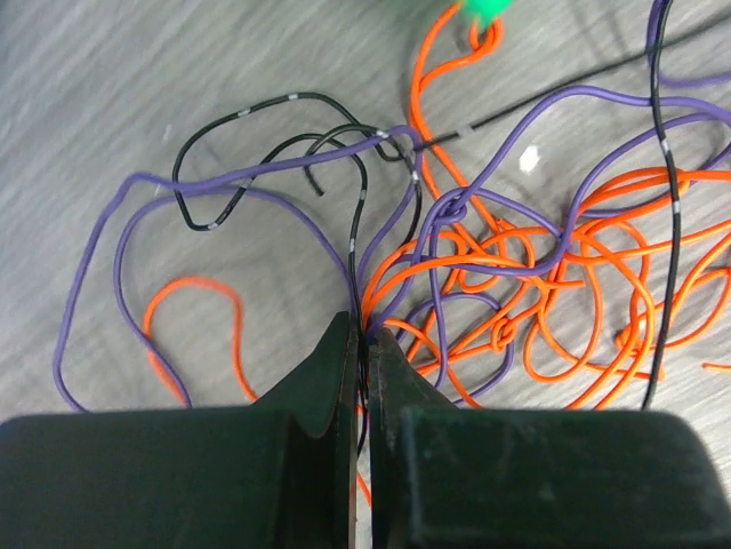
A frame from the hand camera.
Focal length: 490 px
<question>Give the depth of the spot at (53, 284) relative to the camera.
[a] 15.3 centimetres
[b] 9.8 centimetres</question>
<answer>[a] 15.3 centimetres</answer>
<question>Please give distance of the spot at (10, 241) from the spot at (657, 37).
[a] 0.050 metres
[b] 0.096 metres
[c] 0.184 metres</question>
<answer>[c] 0.184 metres</answer>
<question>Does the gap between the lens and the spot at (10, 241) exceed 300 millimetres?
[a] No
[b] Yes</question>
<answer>[a] No</answer>
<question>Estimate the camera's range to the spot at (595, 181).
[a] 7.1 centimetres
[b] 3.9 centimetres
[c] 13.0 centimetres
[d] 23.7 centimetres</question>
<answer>[c] 13.0 centimetres</answer>
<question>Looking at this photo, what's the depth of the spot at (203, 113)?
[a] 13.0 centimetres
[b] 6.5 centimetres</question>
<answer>[a] 13.0 centimetres</answer>
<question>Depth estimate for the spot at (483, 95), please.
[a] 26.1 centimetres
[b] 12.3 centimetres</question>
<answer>[b] 12.3 centimetres</answer>
